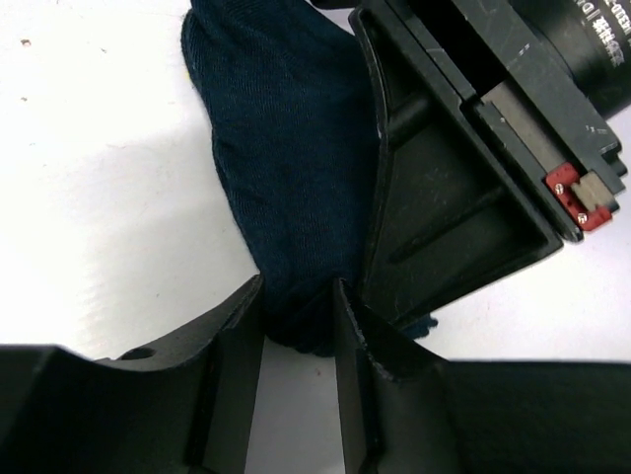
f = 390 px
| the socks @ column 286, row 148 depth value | 169 millimeters. |
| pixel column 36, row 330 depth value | 121 millimeters. |
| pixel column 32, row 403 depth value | 33 millimeters. |
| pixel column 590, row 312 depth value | 240 millimeters. |
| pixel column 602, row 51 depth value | 108 millimeters. |
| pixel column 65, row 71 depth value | 144 millimeters. |
